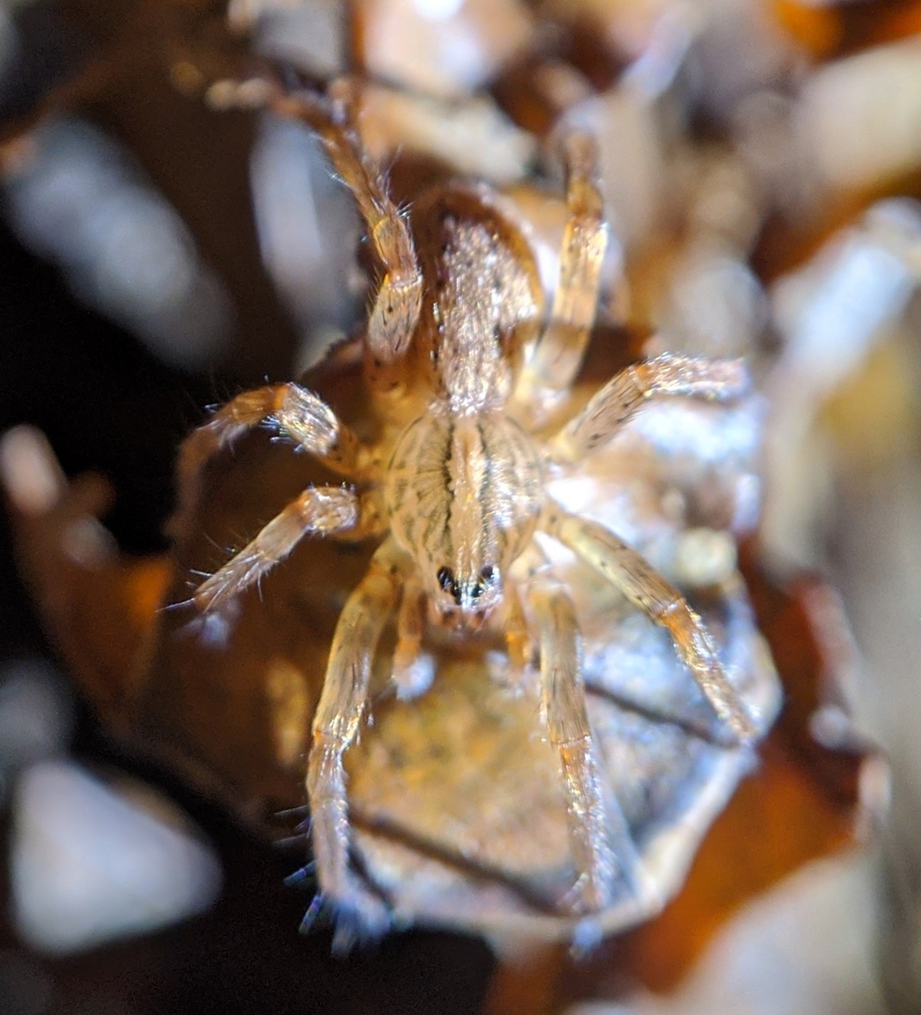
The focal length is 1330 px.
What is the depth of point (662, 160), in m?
0.03
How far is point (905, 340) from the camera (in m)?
0.03
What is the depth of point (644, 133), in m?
0.03
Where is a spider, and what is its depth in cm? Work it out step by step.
Location: (464, 482)
Edge pixels: (342, 80), (568, 908)
Size in the image = sqrt((568 - 342)^2 + (908 - 80)^2) = 858 px
Real size ≈ 1.6 cm
Depth = focal length * real size / size in the image = 1330 * 1.6 / 858 = 2.5 cm
